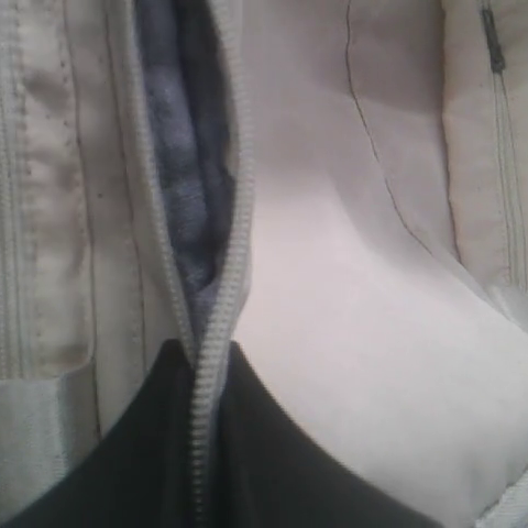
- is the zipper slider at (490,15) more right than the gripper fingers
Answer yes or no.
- Yes
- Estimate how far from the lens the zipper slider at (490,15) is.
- Approximately 32.8 centimetres
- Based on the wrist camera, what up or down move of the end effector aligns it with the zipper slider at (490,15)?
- 8.7 centimetres up
